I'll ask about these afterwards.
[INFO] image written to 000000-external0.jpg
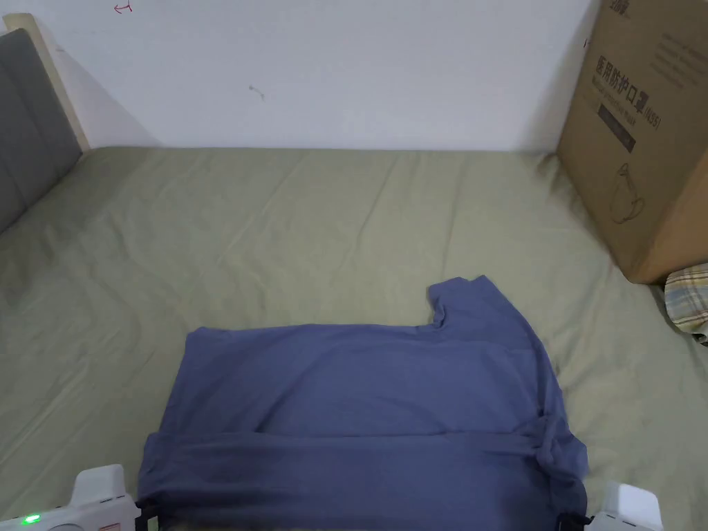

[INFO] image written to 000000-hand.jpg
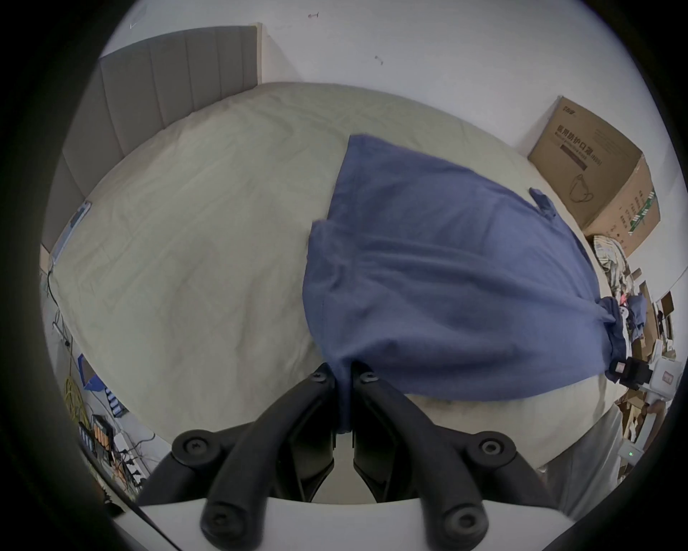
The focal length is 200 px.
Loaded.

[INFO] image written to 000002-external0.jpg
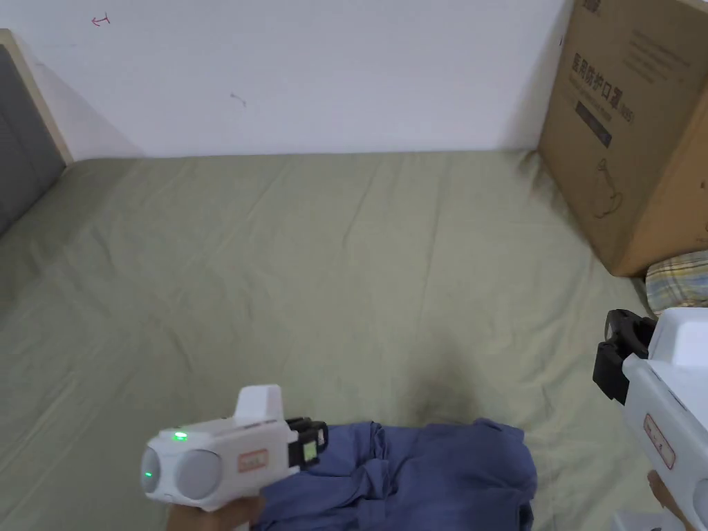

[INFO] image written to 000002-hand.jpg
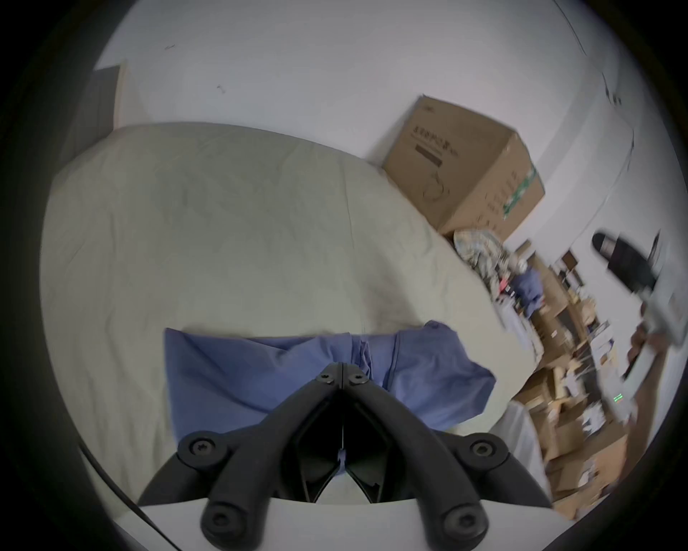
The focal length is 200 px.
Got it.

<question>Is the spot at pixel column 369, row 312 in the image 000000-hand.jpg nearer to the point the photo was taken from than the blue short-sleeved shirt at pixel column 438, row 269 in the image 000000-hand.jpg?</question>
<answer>Yes.</answer>
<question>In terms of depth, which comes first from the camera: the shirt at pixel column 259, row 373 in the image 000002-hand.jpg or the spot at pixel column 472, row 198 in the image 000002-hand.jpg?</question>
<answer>The shirt at pixel column 259, row 373 in the image 000002-hand.jpg.</answer>
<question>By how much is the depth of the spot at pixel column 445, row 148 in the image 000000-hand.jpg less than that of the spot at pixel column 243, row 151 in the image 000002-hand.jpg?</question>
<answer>5.7in.</answer>
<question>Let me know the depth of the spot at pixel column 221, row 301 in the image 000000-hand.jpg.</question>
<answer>5.1in.</answer>
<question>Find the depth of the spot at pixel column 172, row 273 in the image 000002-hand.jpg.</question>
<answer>7.8in.</answer>
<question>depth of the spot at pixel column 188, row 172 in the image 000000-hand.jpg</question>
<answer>8.2in.</answer>
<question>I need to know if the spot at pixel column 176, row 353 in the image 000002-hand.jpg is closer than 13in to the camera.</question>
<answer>Yes.</answer>
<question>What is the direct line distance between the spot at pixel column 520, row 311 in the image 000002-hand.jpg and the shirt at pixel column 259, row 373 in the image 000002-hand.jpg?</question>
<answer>37.0in.</answer>
